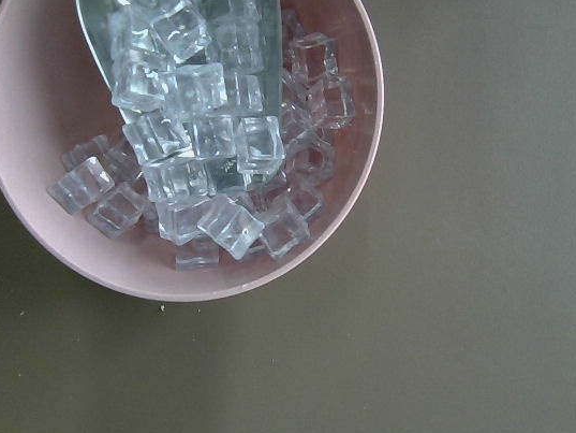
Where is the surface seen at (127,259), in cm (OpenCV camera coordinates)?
(-8.9, 2.4, 27.8)

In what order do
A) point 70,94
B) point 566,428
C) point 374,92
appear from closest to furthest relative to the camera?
point 374,92 < point 70,94 < point 566,428

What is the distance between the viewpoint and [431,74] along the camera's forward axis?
0.330 metres

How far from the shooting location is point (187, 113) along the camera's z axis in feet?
0.806

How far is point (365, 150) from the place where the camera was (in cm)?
24.7

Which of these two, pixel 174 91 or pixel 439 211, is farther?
pixel 439 211

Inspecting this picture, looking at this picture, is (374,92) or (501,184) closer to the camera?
(374,92)

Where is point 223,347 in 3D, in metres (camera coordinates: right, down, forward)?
(-0.044, 0.090, 0.340)

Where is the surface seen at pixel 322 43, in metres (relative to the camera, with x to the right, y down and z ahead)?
(0.019, -0.097, 0.278)

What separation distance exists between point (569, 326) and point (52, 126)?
0.349m

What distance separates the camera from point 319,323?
0.336 meters

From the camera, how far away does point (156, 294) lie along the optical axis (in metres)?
0.245

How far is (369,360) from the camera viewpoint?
0.335 metres

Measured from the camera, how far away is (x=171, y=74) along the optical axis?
0.246 meters

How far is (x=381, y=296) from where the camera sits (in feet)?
1.095

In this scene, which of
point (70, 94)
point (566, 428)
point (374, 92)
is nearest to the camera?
point (374, 92)

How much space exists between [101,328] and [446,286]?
0.238m

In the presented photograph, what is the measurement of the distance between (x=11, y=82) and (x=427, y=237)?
0.261 meters

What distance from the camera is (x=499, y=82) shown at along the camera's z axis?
1.074 ft

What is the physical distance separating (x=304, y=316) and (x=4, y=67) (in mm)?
226

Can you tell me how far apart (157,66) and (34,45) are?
0.248 ft

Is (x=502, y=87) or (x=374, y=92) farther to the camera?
(x=502, y=87)

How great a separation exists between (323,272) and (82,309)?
0.551ft
